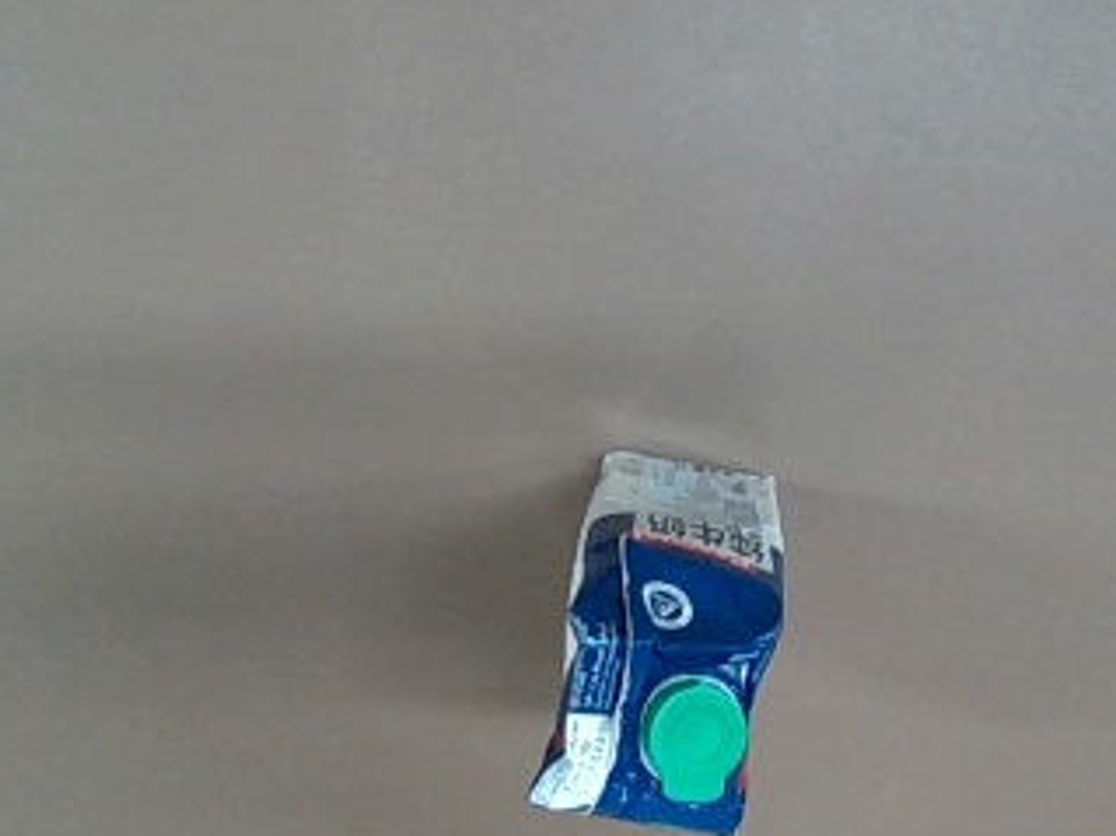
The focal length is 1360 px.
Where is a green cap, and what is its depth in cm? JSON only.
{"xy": [690, 725], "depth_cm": 40.8}
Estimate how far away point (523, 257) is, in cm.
58.1
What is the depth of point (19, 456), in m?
0.591
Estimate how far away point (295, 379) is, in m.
0.588
